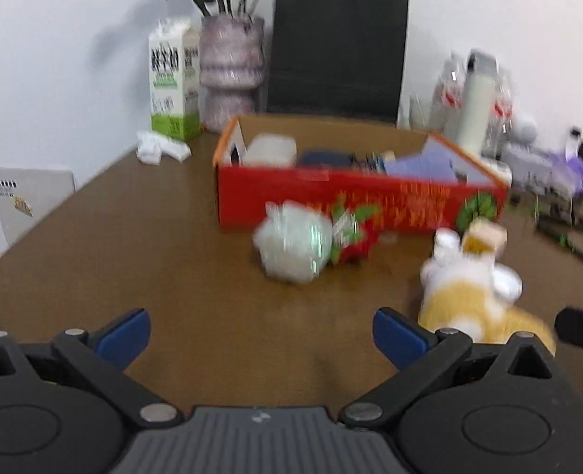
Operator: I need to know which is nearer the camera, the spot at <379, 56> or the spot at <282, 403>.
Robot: The spot at <282, 403>.
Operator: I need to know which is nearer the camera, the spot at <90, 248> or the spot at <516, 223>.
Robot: The spot at <90, 248>.
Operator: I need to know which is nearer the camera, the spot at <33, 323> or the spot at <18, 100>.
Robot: The spot at <33, 323>.
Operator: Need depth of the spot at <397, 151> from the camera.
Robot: About 0.55 m.
